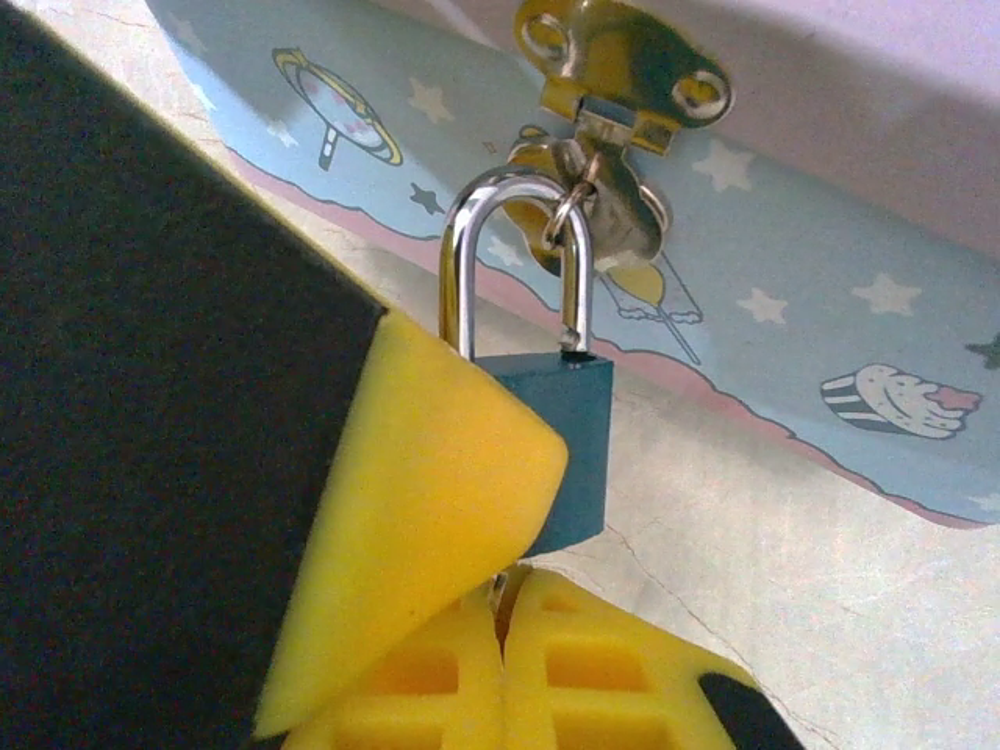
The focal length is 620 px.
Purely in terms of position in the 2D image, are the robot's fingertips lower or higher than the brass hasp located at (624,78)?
In the 2D image, the robot's fingertips appear lower than the brass hasp located at (624,78).
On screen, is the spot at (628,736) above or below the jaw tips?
In the photo, the spot at (628,736) is below the jaw tips.
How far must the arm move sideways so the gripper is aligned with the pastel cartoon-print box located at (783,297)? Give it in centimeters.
4.1 centimeters to the right, roughly.
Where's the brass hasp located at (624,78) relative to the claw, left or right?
Easy: right.
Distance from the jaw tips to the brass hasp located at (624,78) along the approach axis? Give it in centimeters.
0.7 centimeters ahead.
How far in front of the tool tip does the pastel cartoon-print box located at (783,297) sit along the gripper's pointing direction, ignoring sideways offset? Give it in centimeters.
1.7 centimeters along the approach axis.
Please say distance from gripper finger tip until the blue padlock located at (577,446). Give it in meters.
0.031 meters from the fingertips.
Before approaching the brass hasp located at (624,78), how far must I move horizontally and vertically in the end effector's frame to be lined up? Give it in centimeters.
Shift 1.3 centimeters to the right and 7.2 centimeters up.
